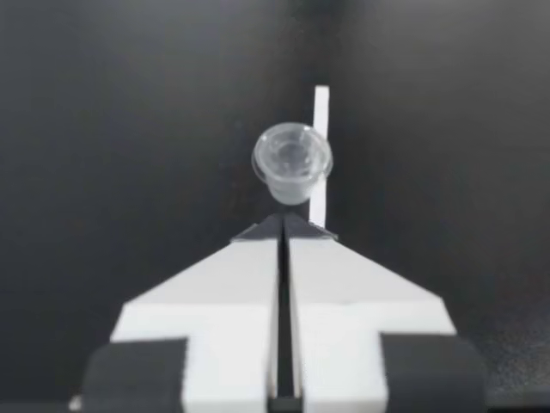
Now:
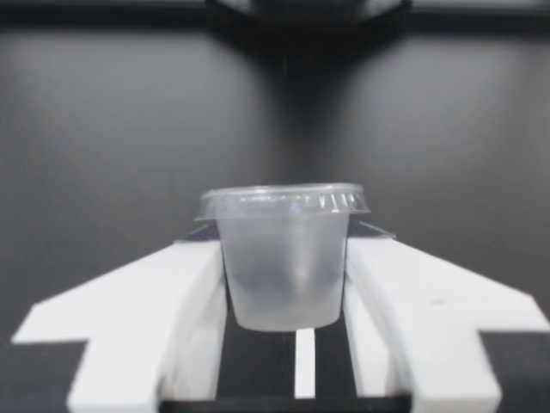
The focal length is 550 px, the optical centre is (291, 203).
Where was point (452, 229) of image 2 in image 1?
[439, 39]
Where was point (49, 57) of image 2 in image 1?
out of view
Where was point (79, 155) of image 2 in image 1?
out of view
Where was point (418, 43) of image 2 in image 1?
out of view
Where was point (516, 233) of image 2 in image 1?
[489, 44]
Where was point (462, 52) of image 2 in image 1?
out of view
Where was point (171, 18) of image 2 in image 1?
out of view
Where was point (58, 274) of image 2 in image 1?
[140, 60]
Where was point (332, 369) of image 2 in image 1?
[339, 126]
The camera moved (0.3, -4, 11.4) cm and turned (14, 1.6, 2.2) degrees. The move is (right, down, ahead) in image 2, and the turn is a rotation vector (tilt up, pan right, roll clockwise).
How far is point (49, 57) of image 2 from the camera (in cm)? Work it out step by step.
Match in image 1: out of view, so can't triangulate
Depth by eye: about 47.2 cm
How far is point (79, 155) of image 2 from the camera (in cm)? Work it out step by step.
Match in image 1: out of view, so can't triangulate
Depth by eye: about 37.5 cm
